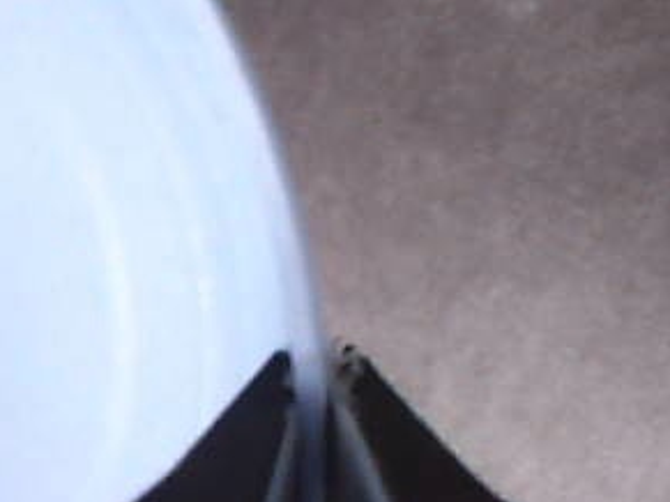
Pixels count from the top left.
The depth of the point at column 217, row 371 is 169 mm.
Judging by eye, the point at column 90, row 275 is 176 mm from the camera.
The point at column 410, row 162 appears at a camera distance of 346 mm.
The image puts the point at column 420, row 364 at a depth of 350 mm.
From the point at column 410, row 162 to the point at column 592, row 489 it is 119 mm.
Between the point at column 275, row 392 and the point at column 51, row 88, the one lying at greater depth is the point at column 51, row 88.
